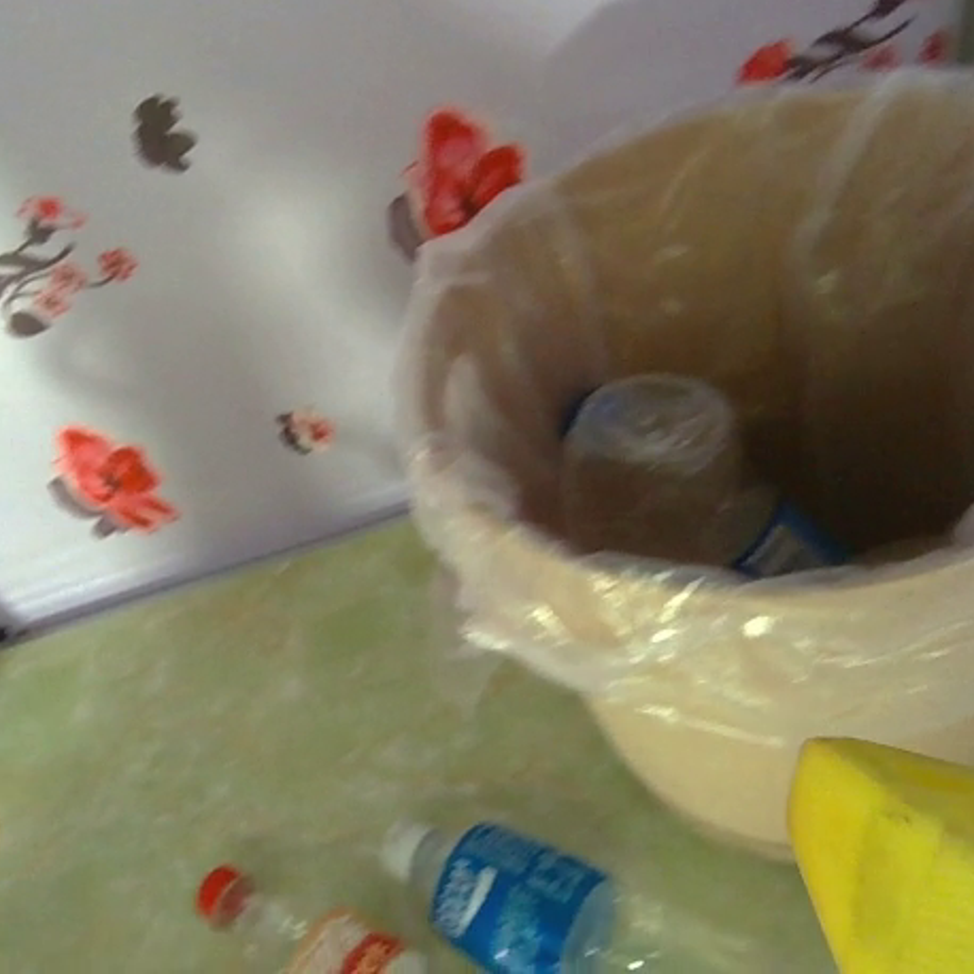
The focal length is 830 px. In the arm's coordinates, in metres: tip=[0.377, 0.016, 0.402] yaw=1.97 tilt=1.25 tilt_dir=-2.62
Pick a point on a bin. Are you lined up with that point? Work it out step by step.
Bin: at (749, 687)
Going straight down, the gripper lands: below the image
Error right in the image: about 0.052 m
Error up in the image: about 0.069 m
Image right, in the arm's axes = (cos(yaw), sin(yaw)) = (cos(1.97), sin(1.97)) = (-0.389, 0.921)
Image up, in the arm's axes = (-sin(yaw), cos(yaw)) = (-0.921, -0.389)
Move = error right * image right + error up * image up = 0.052 * (-0.389, 0.921) + 0.069 * (-0.921, -0.389) = (-0.084, 0.021) m
Target = tip + move = (0.377, 0.016) + (-0.084, 0.021) = (0.293, 0.037) m
Distance to move = sqrt((-0.084)^2 + 0.021^2) = 0.087 m
Lined up (within 0.02 m)? 0.087 >= 0.02, so no
